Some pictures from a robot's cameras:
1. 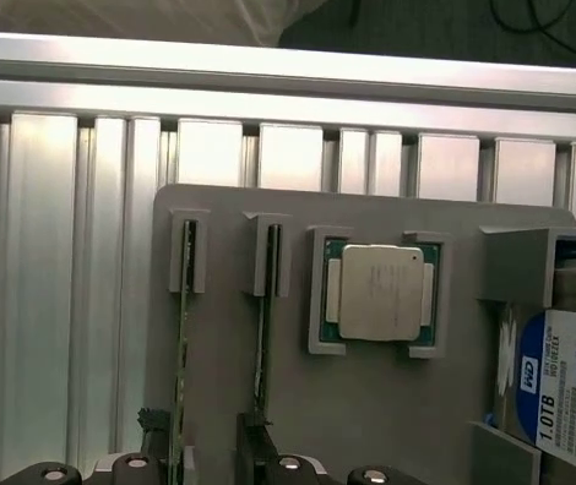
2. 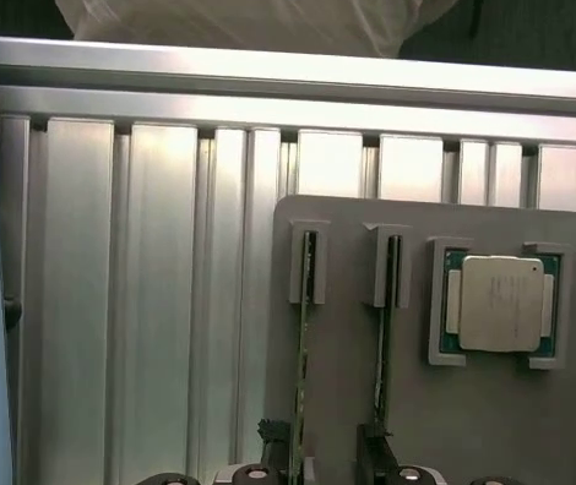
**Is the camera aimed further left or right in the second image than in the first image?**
left

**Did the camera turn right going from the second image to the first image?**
yes

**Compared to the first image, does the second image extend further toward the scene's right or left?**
left

